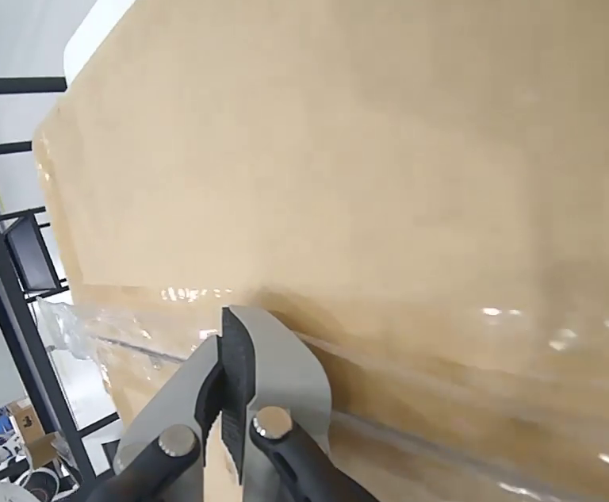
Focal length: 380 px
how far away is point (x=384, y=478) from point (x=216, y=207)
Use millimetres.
roughly 94 millimetres
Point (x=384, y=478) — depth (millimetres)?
roughly 103 millimetres
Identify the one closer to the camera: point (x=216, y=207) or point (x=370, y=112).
point (x=370, y=112)
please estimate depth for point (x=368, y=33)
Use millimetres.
roughly 81 millimetres
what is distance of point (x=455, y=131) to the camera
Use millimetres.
roughly 75 millimetres
